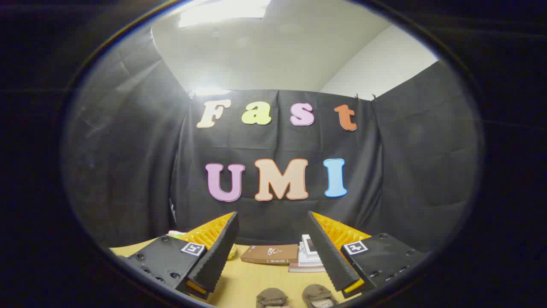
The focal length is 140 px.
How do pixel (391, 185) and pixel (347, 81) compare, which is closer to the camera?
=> Pixel (391, 185)
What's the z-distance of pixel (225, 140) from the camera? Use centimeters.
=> Around 105.8 cm
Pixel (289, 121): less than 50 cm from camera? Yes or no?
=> No
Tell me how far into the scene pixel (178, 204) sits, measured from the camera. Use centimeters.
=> Around 87.7 cm
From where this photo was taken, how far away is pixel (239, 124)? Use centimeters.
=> Around 109.7 cm
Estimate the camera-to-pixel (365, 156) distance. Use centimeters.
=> Around 94.8 cm
